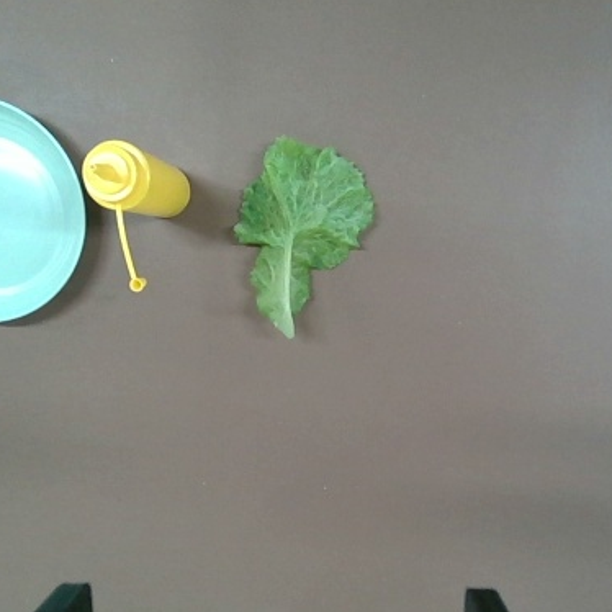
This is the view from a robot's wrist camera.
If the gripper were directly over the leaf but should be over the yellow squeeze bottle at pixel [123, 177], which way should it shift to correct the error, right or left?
Left.
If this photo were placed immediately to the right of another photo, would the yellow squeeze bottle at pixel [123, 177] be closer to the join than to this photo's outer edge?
Yes.
